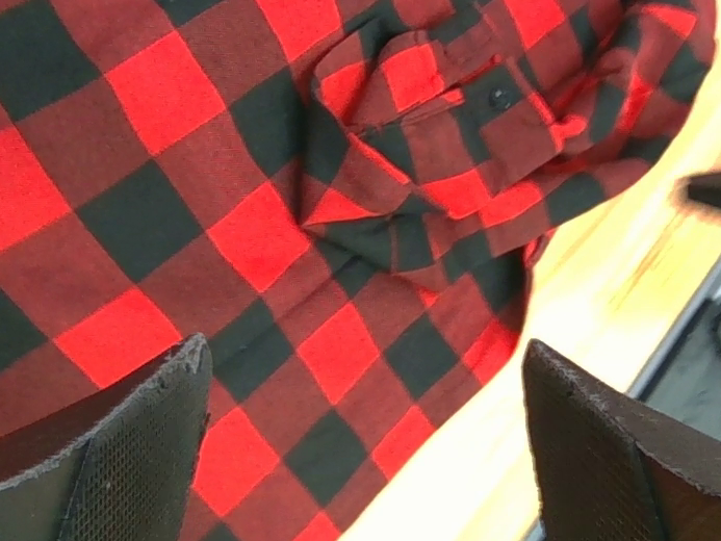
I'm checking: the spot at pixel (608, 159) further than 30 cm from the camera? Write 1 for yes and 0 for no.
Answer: 1
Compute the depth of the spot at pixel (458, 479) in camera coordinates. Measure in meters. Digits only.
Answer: 0.412
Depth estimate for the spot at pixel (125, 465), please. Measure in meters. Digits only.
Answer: 0.099
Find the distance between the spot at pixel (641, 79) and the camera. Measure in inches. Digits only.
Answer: 17.7
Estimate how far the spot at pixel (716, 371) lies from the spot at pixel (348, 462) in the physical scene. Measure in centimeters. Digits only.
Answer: 38.3
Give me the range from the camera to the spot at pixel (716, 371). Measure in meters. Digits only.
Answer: 0.580
